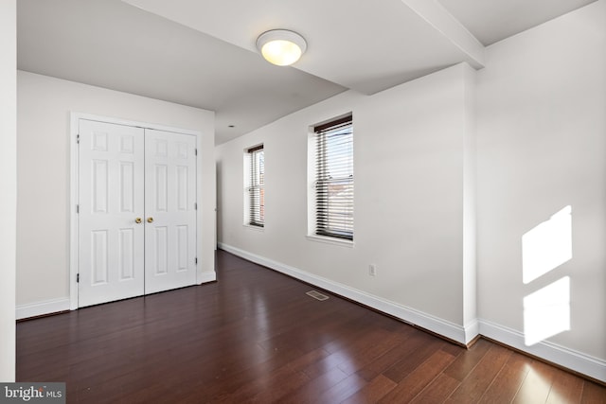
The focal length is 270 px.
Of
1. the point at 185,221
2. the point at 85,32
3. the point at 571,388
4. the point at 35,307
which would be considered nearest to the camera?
the point at 571,388

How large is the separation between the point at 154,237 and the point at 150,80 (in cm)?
191

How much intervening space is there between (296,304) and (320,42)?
8.61ft

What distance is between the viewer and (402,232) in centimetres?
273

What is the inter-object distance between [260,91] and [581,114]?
2.97 meters

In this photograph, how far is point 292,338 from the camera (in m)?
2.39

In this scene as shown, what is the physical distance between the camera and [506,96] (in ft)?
7.30

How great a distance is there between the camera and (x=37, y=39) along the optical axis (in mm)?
2260

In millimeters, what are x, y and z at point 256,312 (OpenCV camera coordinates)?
(-502, 1186, 2914)

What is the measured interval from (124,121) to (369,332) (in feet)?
12.1

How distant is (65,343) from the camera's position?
2314 millimetres

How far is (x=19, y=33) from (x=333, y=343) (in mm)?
3581

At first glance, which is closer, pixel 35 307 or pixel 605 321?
pixel 605 321

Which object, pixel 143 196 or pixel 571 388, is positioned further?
pixel 143 196

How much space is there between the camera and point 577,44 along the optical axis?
1.91 m

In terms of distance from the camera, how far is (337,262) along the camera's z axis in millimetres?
3475

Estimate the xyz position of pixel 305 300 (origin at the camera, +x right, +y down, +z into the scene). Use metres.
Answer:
(0.03, 1.18, 3.26)

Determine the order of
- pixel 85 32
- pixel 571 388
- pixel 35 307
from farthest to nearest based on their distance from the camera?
pixel 35 307 → pixel 85 32 → pixel 571 388

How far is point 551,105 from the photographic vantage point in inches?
78.9

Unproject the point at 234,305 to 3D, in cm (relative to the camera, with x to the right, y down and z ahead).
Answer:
(-79, 119, 313)

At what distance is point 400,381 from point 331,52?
7.99ft

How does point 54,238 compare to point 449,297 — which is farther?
point 54,238

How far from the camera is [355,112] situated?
3.22 meters
